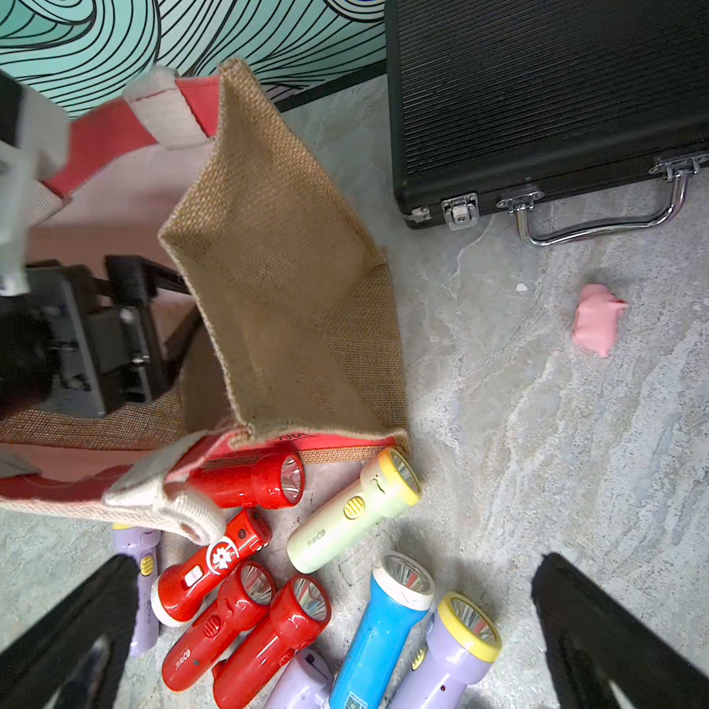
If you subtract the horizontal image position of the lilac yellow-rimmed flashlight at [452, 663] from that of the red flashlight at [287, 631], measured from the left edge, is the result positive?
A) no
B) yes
A)
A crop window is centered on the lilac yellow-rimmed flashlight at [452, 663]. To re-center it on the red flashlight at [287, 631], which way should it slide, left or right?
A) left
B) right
A)
